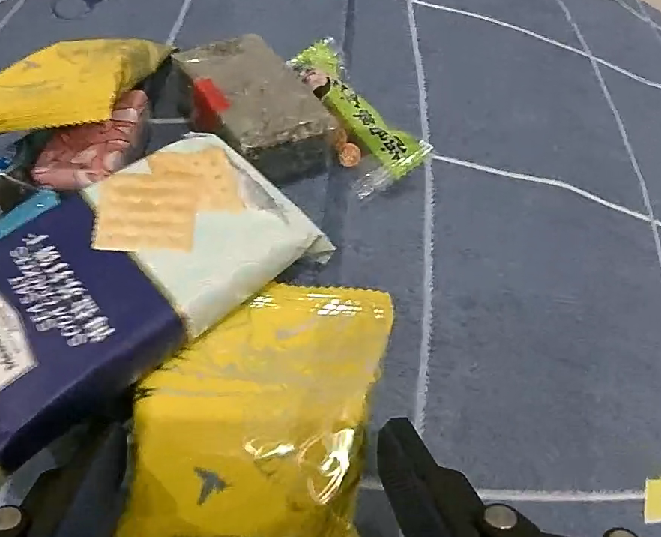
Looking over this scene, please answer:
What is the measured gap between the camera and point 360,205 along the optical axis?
169 mm

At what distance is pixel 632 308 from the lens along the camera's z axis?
0.548ft

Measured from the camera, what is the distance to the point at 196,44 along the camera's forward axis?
0.203 m

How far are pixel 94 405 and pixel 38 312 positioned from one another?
0.090ft

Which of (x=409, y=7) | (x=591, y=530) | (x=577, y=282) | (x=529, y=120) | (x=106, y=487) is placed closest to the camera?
(x=106, y=487)

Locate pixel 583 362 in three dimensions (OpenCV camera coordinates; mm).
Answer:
(97, 32, 153)

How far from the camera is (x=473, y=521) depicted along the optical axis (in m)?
0.076

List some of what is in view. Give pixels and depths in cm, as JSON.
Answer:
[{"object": "round table", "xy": [552, 262], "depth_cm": 17.0}, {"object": "dark seaweed-like pack", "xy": [268, 104], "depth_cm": 15.1}, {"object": "slim green stick packet", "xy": [365, 120], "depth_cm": 16.5}, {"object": "glossy yellow bag", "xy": [252, 442], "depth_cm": 10.7}, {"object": "navy-and-pale cracker packet", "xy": [73, 307], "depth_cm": 10.0}]

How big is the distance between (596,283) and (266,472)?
5.86 inches

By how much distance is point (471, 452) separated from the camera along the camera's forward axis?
0.134 metres

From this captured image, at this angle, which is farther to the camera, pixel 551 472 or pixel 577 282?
pixel 577 282

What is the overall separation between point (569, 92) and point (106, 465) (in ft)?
0.893

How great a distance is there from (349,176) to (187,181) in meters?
0.067

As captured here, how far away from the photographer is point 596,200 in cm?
19.0

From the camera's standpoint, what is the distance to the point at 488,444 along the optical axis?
0.136 m

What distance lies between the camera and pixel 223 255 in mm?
120

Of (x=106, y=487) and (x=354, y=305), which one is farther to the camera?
(x=354, y=305)

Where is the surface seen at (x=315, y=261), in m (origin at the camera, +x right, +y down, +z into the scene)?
(-0.005, -0.002, 0.155)
